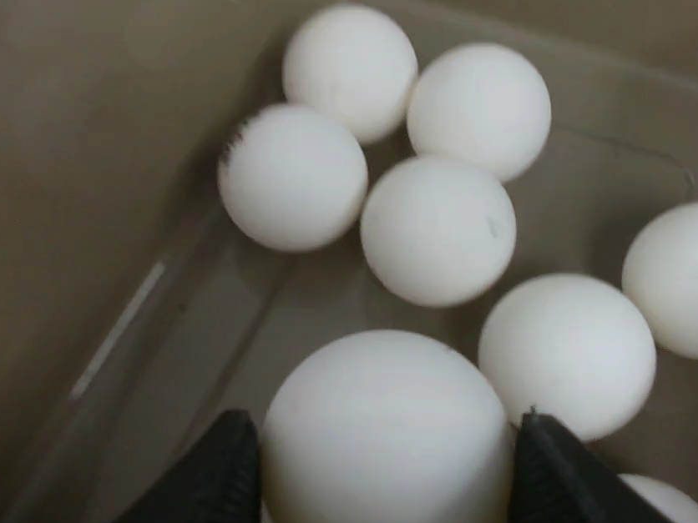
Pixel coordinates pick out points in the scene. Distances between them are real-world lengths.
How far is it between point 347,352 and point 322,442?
0.051ft

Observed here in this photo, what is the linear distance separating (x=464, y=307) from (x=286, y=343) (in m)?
0.050

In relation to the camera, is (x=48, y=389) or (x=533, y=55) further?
(x=533, y=55)

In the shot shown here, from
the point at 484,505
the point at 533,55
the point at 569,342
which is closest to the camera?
the point at 484,505

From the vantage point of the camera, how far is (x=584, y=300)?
0.172 metres

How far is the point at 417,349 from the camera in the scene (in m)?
0.116

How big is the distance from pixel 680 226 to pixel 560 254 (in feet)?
0.138

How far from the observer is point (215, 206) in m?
0.223

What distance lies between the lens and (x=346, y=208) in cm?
19.5

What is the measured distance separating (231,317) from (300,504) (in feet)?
0.345

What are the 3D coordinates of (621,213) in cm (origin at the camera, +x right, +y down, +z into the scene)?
(8.3, -1.5, 22.7)

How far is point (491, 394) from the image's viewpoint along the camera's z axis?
0.380 feet

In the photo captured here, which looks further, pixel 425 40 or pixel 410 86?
pixel 425 40

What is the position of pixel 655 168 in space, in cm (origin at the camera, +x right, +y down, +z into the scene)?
(9.7, -2.9, 23.6)

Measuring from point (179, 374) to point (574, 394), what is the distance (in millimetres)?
99

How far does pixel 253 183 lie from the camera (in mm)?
187

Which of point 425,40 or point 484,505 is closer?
point 484,505

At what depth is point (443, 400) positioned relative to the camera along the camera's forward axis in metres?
0.109

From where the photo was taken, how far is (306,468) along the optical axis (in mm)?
105

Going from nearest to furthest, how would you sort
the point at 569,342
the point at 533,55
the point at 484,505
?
the point at 484,505
the point at 569,342
the point at 533,55

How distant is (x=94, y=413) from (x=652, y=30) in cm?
20.0

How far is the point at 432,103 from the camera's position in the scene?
203mm

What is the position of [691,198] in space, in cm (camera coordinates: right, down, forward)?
(10.5, -1.9, 22.9)
